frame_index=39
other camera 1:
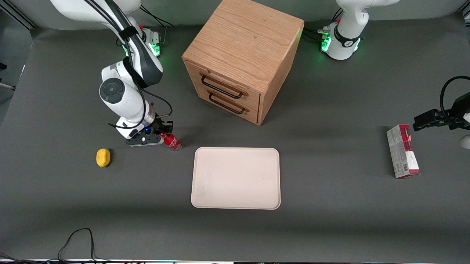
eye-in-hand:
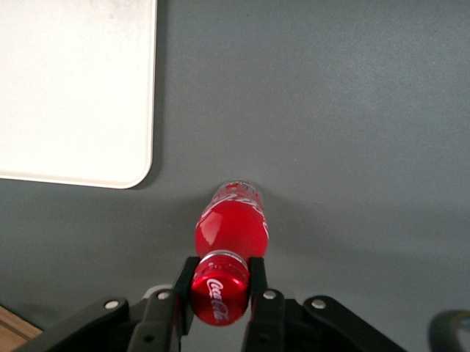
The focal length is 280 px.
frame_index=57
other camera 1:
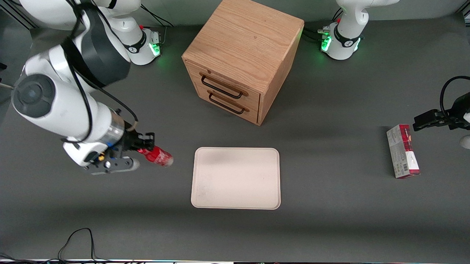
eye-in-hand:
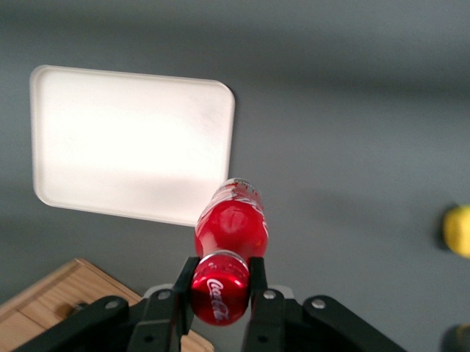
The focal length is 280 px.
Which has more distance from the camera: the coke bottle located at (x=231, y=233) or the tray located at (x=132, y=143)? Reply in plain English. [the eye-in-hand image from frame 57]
Checking the tray located at (x=132, y=143) against the coke bottle located at (x=231, y=233), the farther from the camera turns out to be the tray.

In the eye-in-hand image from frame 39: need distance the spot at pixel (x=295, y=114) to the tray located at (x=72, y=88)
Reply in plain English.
The spot at pixel (x=295, y=114) and the tray located at (x=72, y=88) are 0.228 m apart.

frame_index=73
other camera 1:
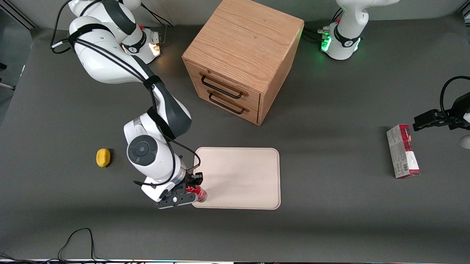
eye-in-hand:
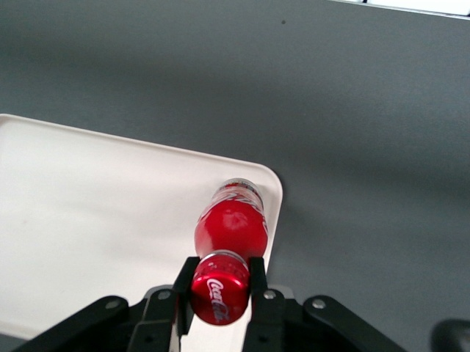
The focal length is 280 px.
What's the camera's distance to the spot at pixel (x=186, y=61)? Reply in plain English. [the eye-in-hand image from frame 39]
The distance between the camera and the spot at pixel (x=186, y=61) comes out to 0.279 m.

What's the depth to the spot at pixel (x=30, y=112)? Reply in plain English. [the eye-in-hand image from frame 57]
From where the picture was taken, the spot at pixel (x=30, y=112) is about 0.532 m away.

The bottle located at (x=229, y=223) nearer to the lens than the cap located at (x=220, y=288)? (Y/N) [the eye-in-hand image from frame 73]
N

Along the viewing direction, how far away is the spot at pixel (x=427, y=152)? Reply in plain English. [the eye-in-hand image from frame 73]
The distance from the camera to the spot at pixel (x=427, y=152) is 0.320 m.

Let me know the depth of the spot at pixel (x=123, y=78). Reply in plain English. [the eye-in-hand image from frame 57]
The estimated depth of the spot at pixel (x=123, y=78) from the camera is 0.505 m.

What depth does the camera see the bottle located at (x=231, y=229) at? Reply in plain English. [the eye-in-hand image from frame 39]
The range from the camera to the bottle located at (x=231, y=229) is 0.165 m.

